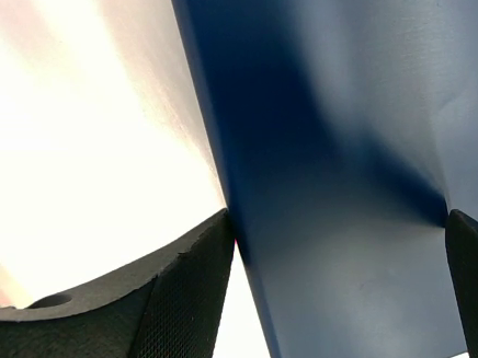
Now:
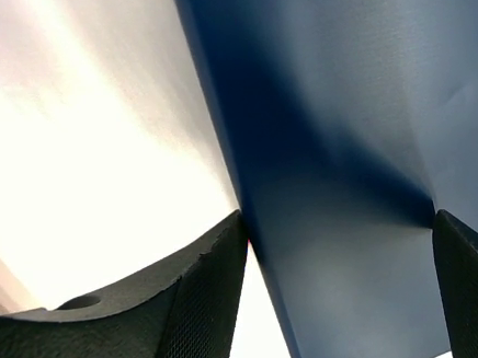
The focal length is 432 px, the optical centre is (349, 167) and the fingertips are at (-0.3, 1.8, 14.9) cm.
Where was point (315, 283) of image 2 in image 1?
[306, 282]
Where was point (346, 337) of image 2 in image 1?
[338, 339]
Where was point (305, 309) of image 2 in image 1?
[293, 309]
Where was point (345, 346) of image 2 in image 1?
[336, 348]
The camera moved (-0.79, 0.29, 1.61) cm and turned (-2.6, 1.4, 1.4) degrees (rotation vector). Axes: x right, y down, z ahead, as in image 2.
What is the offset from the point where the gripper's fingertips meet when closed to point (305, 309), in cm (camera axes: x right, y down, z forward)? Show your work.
Same point in image 1: (293, 309)
Lens distortion: too large to triangulate
Depth by eye: about 15.2 cm
Right of the camera = (x - centre x) * depth / focal length = (305 - 349) * 15.2 / 432 = -1.5 cm
Down from the camera = (y - centre y) * depth / focal length = (309 - 167) * 15.2 / 432 = 5.0 cm
Offset = (right, down, depth) - fingertips = (-1.5, 5.0, 15.2) - (-0.3, 1.8, 14.9) = (-1.2, 3.2, 0.3) cm
Would the fingertips close on that exact spot? no
